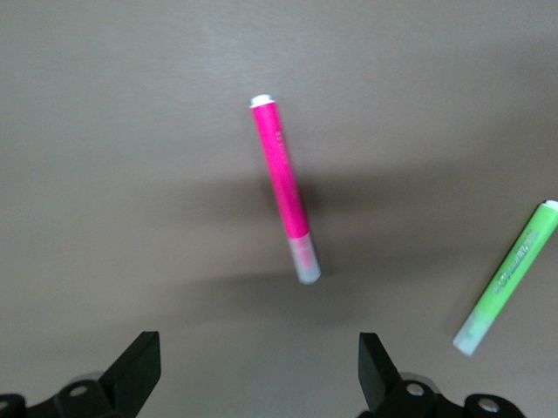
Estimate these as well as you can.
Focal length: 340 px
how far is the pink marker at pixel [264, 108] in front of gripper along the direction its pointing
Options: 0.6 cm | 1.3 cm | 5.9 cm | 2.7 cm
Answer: 5.9 cm
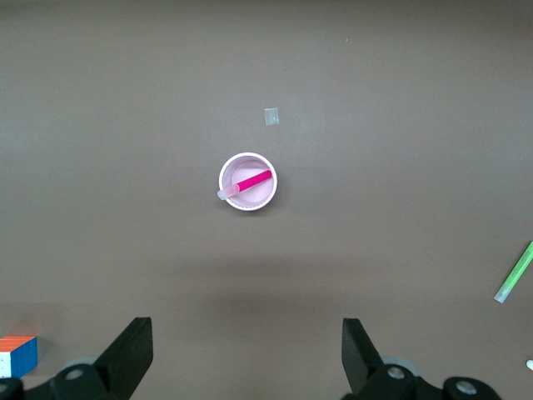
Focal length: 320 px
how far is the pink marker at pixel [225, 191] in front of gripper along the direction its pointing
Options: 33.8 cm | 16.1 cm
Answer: 33.8 cm
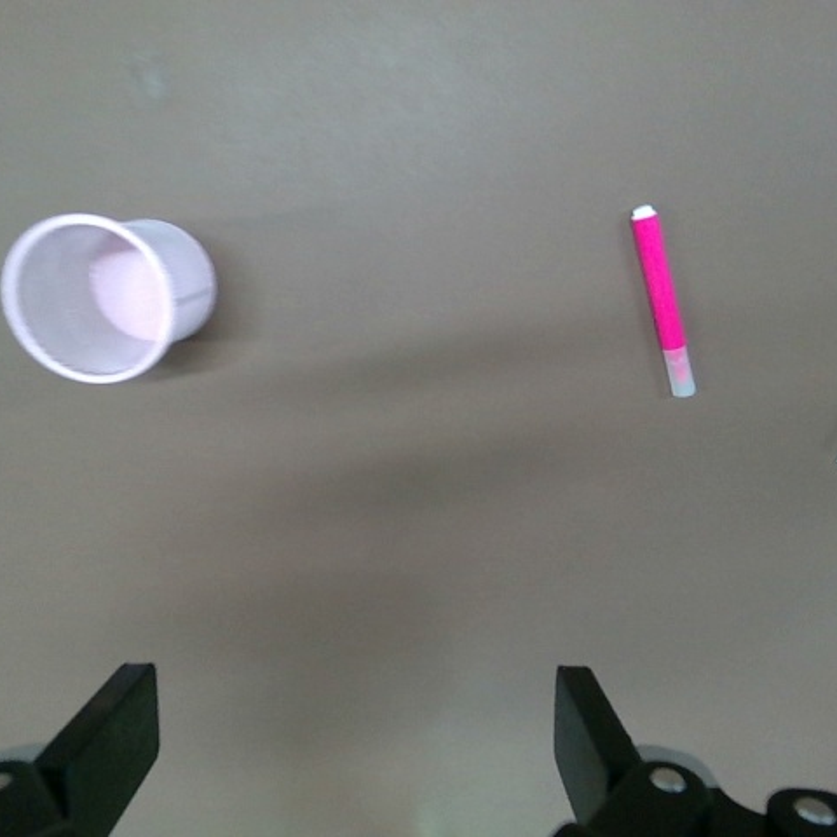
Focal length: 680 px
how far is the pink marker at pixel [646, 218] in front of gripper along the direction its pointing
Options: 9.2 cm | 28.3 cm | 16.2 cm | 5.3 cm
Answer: 28.3 cm
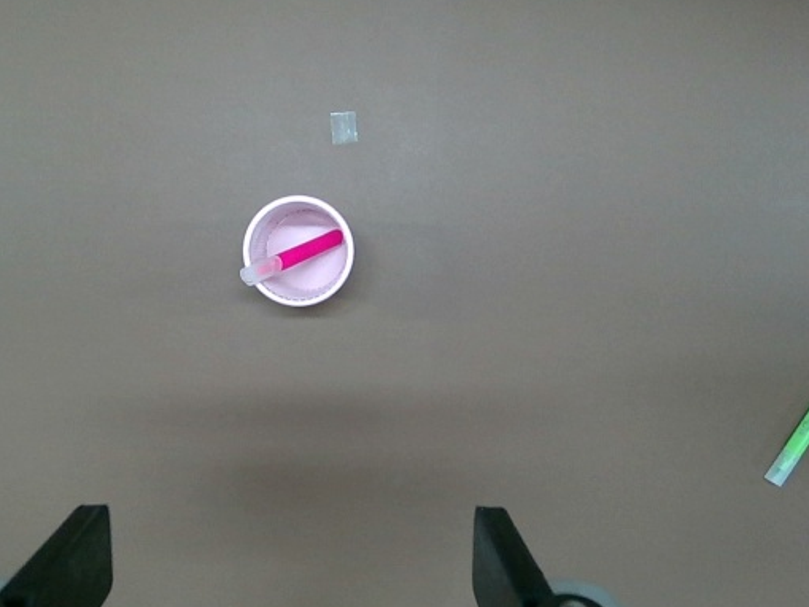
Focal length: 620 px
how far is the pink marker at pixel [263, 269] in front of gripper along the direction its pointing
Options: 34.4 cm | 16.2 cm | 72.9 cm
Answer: 34.4 cm
